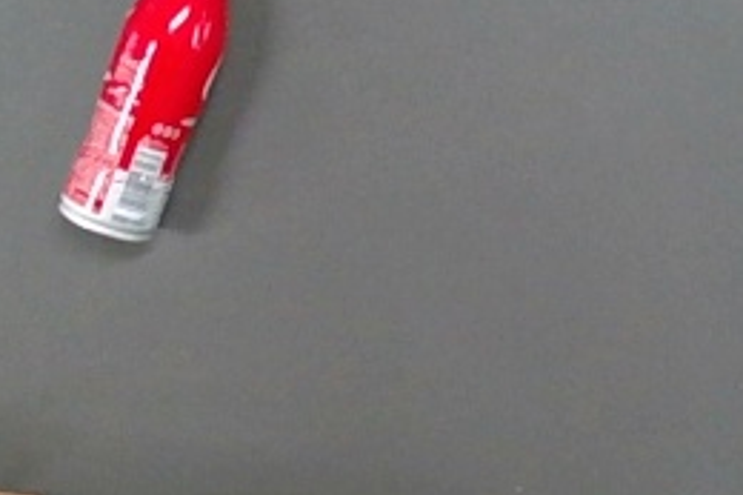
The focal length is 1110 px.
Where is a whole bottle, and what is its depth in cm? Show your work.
Pixel: (170, 47)
Edge pixels: (119, 45), (212, 81)
Apparent size = √((212 - 119)² + (81 - 45)²) = 100 px
Real size ≈ 5.0 cm
Depth = focal length × real size / apparent size = 1110 × 5.0 / 100 = 55.5 cm
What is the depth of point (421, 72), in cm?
60.8
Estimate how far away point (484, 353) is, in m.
0.64
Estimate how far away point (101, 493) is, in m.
0.65
